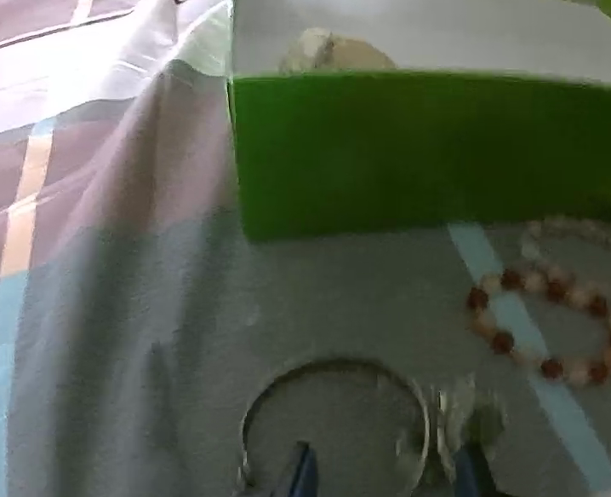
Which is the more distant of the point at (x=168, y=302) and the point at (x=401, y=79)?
the point at (x=168, y=302)

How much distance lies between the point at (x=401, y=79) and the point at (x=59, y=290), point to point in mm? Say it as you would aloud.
one hundred thirty-eight millimetres

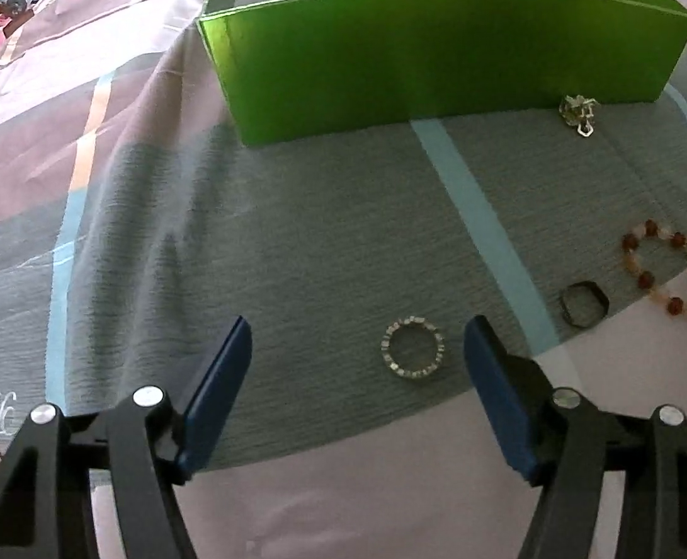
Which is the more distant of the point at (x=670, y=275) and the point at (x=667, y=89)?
the point at (x=667, y=89)

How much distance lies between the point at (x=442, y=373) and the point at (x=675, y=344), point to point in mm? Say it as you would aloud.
one hundred seven millimetres

